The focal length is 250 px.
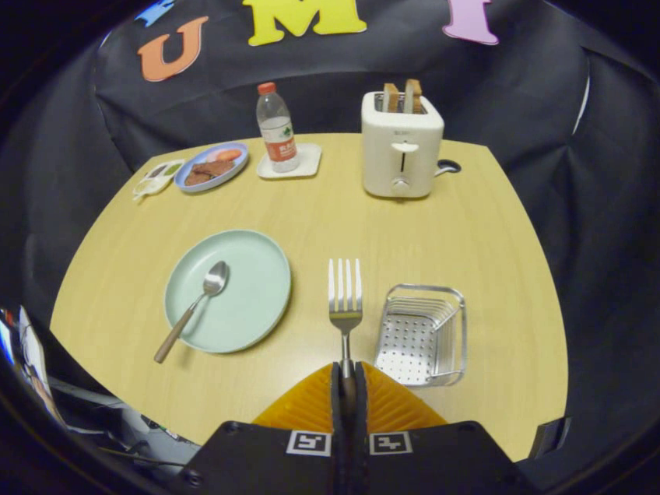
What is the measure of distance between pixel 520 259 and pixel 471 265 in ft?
0.33

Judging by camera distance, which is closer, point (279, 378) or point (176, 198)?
point (279, 378)

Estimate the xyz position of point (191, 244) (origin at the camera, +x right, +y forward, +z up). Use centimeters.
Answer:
(-26.1, 42.1, 0.9)

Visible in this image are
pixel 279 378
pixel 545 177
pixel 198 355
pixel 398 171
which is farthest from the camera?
pixel 545 177

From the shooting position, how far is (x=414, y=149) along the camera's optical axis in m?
0.32

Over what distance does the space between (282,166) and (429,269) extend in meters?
0.38

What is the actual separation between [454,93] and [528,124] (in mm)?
265

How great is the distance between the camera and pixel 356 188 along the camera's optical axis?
46.4cm

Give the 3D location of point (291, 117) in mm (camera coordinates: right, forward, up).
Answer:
(-128, 669, 462)

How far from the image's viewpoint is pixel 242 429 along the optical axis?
59mm

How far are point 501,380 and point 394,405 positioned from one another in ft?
0.81

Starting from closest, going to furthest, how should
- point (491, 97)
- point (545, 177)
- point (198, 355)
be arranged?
point (198, 355) → point (491, 97) → point (545, 177)

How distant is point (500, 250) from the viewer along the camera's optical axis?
1.117 feet

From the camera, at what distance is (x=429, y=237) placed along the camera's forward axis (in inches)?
14.73

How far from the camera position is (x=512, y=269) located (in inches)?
12.41

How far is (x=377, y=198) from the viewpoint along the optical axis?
44.0 cm

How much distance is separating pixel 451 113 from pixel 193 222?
74.4 centimetres

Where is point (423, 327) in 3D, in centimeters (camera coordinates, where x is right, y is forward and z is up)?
(11.5, 28.2, -11.4)

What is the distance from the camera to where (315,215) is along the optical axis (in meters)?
0.43

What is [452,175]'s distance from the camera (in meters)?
0.47

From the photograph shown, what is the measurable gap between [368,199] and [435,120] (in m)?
0.20

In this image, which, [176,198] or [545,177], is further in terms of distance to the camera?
[545,177]

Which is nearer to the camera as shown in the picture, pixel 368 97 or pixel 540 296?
pixel 540 296
